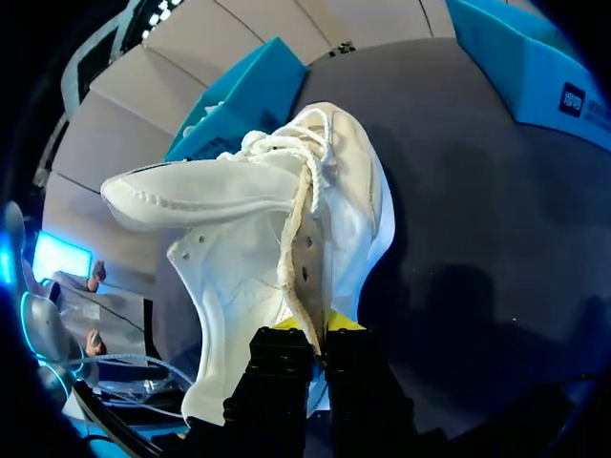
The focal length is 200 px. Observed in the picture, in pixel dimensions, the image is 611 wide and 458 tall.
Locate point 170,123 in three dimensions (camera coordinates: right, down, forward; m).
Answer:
(-1.228, -0.918, 1.128)

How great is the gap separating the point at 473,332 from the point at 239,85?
463 mm

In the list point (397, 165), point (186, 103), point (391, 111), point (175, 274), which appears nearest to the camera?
point (397, 165)

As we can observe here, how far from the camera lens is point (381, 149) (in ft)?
0.777

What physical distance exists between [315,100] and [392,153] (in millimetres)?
228

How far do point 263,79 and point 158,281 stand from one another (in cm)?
72.7

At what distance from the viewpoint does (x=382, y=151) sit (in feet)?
0.773

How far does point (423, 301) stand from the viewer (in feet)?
0.554

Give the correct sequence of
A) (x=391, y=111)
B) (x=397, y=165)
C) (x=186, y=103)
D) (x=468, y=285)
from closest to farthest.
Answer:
1. (x=468, y=285)
2. (x=397, y=165)
3. (x=391, y=111)
4. (x=186, y=103)

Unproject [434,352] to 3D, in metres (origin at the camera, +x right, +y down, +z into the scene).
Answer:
(0.112, 0.114, 0.147)

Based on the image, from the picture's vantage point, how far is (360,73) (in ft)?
0.998

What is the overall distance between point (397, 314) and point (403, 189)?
13.5cm

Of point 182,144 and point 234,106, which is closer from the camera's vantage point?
point 234,106

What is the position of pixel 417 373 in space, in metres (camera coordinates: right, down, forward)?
(0.098, 0.138, 0.147)

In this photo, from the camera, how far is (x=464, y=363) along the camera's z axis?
0.126 metres

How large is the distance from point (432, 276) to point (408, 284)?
0.087 feet

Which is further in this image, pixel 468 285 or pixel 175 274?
pixel 175 274

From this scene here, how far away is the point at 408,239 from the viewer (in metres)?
0.193

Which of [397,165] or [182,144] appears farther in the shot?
[182,144]

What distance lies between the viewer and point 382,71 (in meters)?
0.277

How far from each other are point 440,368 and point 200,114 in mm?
828

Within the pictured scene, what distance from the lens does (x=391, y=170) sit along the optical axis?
22.2 cm

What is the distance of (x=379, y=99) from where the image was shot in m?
0.261
